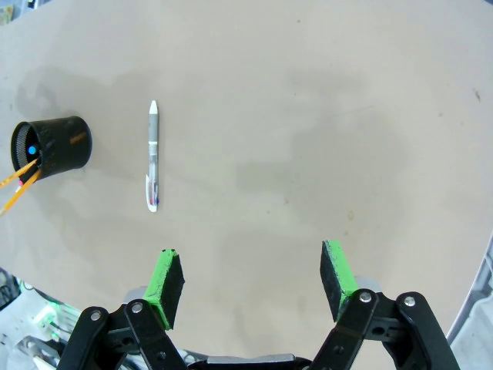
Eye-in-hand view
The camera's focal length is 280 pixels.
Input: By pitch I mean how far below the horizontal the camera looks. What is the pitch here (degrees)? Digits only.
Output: 73
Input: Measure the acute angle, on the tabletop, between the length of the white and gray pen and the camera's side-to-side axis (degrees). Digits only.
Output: 86
